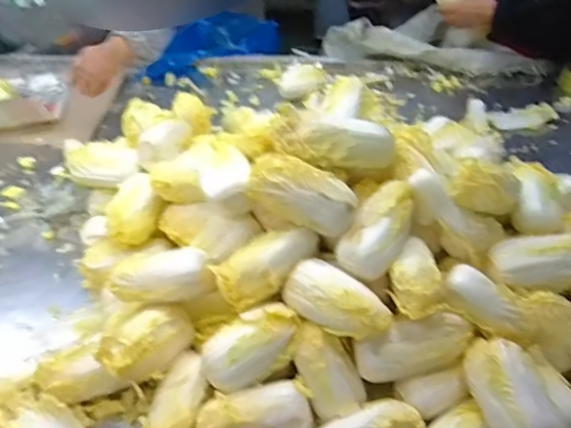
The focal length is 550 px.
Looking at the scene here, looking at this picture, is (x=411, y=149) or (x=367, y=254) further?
(x=411, y=149)

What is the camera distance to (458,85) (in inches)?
52.40

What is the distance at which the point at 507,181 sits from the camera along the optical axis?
754 millimetres

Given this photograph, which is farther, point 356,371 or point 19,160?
point 19,160

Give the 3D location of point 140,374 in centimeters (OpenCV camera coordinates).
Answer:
(-17.3, 19.2, 66.1)

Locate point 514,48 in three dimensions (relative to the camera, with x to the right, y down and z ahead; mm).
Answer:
(576, -417, 1361)

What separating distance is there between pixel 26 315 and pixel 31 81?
67.3 centimetres

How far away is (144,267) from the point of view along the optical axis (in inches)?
29.43

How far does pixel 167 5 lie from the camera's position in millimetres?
1485

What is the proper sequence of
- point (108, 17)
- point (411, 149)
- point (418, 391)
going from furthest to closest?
point (108, 17) > point (411, 149) > point (418, 391)

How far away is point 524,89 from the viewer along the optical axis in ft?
4.381

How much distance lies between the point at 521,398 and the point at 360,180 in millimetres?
361

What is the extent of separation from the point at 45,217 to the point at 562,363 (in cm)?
87.1

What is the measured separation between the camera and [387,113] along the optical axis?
4.014ft

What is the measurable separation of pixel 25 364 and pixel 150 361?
0.764 ft

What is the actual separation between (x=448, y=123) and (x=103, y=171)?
645mm

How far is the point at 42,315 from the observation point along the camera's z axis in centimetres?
86.5

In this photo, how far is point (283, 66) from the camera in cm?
135.4

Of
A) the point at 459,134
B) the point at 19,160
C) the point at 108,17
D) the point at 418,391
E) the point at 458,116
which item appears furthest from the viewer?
the point at 108,17

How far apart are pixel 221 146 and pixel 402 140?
265mm

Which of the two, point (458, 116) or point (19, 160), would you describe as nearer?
point (19, 160)

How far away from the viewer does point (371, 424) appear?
0.638 metres

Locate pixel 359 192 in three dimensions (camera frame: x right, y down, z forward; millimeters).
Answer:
(110, -33, 814)
